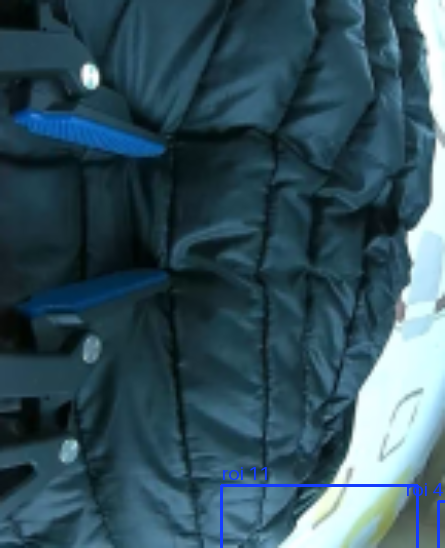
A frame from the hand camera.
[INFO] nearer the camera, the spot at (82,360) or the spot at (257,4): The spot at (82,360)
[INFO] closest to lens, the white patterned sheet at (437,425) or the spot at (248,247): The spot at (248,247)
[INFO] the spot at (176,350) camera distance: 0.16 m
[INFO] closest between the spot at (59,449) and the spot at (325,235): The spot at (59,449)
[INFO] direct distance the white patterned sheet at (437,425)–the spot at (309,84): 0.88 m
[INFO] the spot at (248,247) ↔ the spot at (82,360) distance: 0.10 m
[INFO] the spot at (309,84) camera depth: 0.14 m
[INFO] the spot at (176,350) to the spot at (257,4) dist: 0.16 m
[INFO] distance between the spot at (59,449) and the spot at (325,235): 0.16 m
